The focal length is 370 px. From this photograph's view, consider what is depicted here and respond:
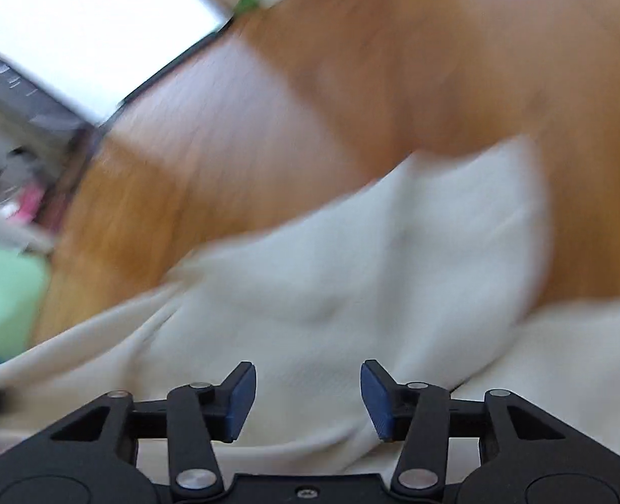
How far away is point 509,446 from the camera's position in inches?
2.35

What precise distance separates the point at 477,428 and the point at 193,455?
0.228 feet

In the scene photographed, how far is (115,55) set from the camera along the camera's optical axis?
106.4cm

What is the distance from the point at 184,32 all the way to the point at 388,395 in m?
1.197

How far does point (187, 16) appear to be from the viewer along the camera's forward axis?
0.918 meters

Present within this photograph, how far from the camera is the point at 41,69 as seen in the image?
1.108 meters

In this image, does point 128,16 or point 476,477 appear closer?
point 476,477

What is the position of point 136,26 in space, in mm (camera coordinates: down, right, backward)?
(-722, -530, -948)

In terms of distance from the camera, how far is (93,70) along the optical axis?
3.697 ft

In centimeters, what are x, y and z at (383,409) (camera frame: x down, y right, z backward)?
(4.3, 2.1, -9.8)

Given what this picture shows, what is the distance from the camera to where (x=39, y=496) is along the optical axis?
0.040 metres

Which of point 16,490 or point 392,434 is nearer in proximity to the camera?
point 16,490

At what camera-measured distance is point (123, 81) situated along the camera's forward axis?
46.75 inches

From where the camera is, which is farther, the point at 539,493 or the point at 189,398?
the point at 189,398

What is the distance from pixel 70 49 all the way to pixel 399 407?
151.1cm

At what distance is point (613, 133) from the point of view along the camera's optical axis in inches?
6.78

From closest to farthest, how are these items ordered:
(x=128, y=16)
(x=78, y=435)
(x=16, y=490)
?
(x=16, y=490), (x=78, y=435), (x=128, y=16)

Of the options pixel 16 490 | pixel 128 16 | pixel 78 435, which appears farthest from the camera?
pixel 128 16

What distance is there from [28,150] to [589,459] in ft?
8.068

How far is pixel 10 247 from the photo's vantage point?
35.31 inches

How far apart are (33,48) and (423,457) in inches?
65.03

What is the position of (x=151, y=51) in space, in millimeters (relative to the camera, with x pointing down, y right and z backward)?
(-672, -510, -1045)

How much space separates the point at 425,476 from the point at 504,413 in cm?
3.3
